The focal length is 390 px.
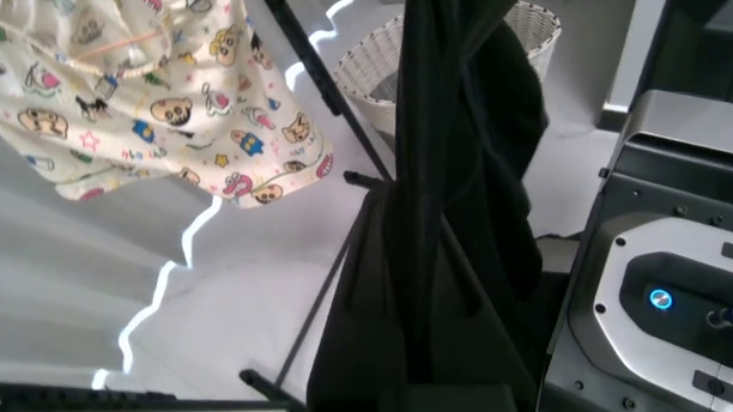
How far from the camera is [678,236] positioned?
1.043 ft

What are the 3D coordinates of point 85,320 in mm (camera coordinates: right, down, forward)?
(-871, 355, 1180)

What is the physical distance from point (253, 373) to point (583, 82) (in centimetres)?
139.2

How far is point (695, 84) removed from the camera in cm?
37.8

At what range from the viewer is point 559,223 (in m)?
1.075

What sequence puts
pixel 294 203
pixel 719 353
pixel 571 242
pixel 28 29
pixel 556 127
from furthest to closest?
pixel 294 203
pixel 556 127
pixel 571 242
pixel 28 29
pixel 719 353

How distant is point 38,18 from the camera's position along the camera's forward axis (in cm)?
44.2

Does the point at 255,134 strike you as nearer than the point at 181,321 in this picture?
Yes

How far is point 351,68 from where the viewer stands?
106.4 cm

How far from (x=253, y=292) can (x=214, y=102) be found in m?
0.910

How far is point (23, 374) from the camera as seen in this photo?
105.6 cm

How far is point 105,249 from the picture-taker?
46.19 inches

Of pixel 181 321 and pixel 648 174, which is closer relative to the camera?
pixel 648 174

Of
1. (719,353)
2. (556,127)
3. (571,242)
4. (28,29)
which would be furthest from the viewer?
(556,127)

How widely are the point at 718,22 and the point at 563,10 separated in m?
1.194

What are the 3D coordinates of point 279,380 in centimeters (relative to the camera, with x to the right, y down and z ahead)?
(-26.1, 52.5, 116.0)

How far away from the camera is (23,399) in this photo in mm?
498

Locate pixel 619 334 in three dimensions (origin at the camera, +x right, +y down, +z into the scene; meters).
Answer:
(0.197, 0.100, 0.300)

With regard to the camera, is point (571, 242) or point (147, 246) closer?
point (571, 242)

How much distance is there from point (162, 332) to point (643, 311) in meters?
1.449

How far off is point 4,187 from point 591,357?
3.997ft

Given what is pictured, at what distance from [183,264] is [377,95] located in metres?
0.935

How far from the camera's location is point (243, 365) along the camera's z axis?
1220 millimetres
